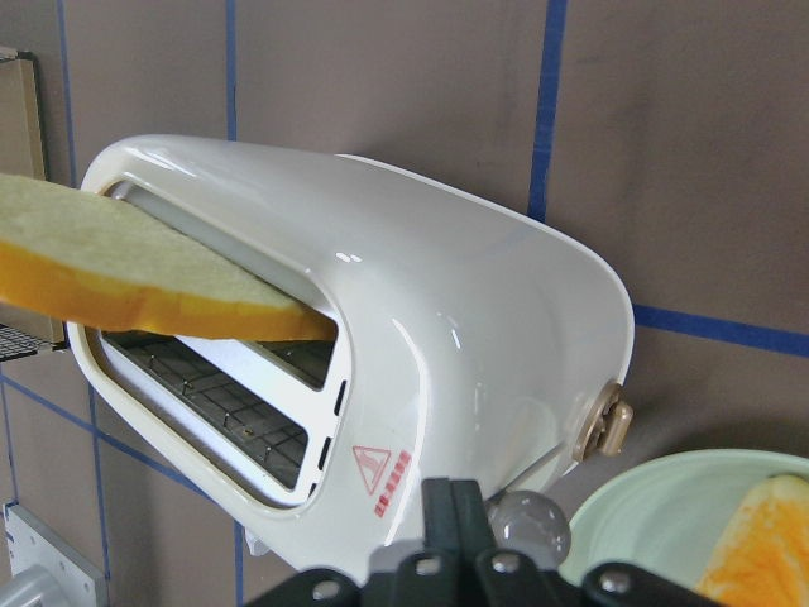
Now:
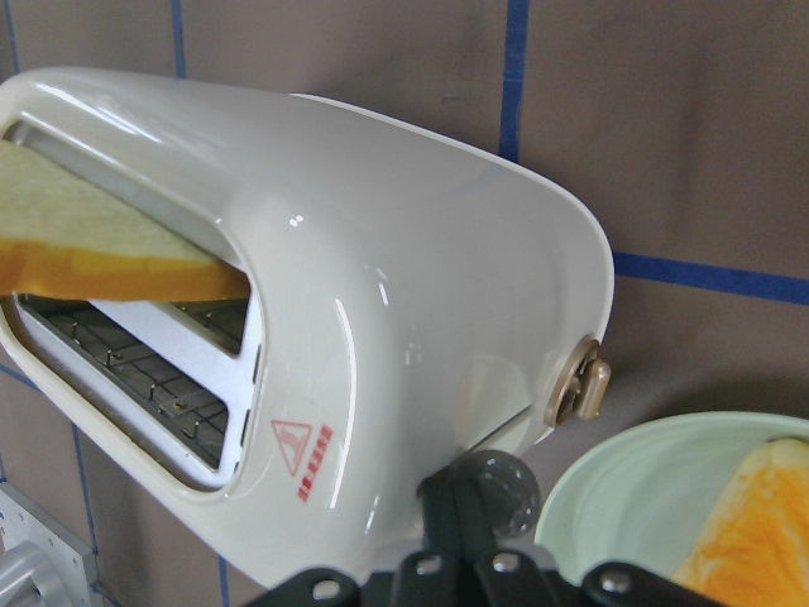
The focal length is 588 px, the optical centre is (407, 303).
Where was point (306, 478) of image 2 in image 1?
[383, 496]
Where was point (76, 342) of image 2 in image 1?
[153, 372]
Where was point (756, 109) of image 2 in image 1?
[757, 186]
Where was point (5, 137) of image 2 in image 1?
[106, 193]
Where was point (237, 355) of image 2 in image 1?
[319, 389]
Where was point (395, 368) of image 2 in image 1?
[465, 404]
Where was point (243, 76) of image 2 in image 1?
[290, 133]
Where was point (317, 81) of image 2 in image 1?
[361, 141]
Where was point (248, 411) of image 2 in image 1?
[328, 438]
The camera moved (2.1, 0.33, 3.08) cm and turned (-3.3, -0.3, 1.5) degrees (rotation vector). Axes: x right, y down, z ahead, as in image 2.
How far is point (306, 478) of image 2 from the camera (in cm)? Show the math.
Same point in image 1: (383, 496)
Lens distortion: small
Without the rotation = (383, 496) rotated by (3.3, 0.3, -1.5) degrees = (391, 460)
Disparity in x = 391 - 306 = 85 px
Pixels from centre = 391 - 407 = -16 px
Depth = (focal length * move right - pixels from centre * move ahead) / disparity = (588 * 2.1 - (-16) * 3.08) / 85 = (1234.8 - (-49.28)) / 85 = 1284.08 / 85 = 15.1 cm
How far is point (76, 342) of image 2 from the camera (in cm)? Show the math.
Same point in image 1: (153, 372)
Lens distortion: small
Without the rotation = (153, 372) rotated by (3.3, 0.3, -1.5) degrees = (159, 344)
Disparity in x = 159 - 76 = 83 px
Pixels from centre = 159 - 407 = -248 px
Depth = (focal length * move right - pixels from centre * move ahead) / disparity = (588 * 2.1 - (-248) * 3.08) / 83 = (1234.8 - (-763.84)) / 83 = 1998.64 / 83 = 24.1 cm
